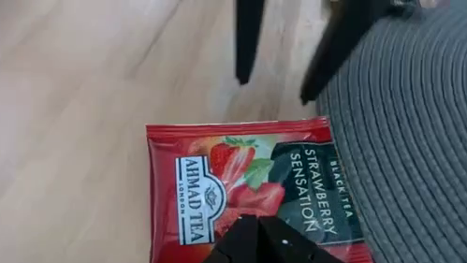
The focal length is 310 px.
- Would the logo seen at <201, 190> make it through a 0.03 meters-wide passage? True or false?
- True.
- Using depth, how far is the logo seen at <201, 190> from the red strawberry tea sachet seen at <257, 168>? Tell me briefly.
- 0.023 meters
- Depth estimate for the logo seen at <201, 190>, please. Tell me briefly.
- The camera is 0.110 meters from the logo seen at <201, 190>.
